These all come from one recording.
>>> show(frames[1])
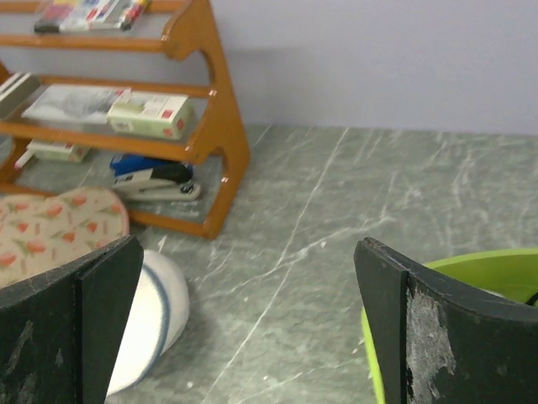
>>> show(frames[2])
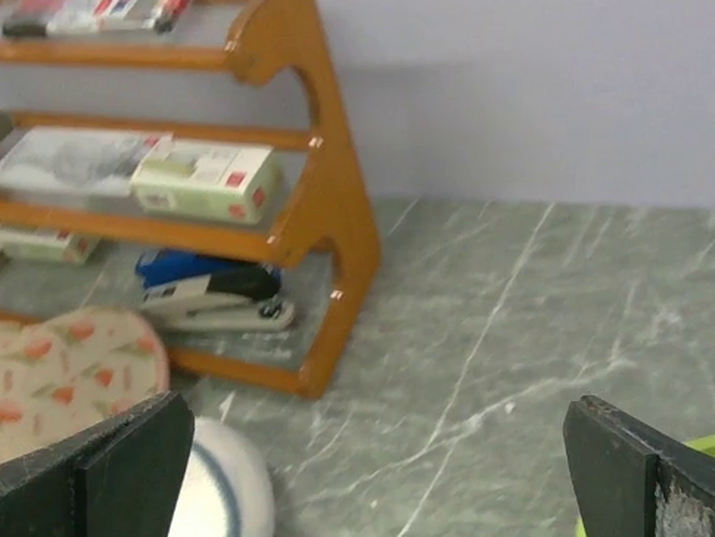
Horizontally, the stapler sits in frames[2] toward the left.
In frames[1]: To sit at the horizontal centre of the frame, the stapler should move right.
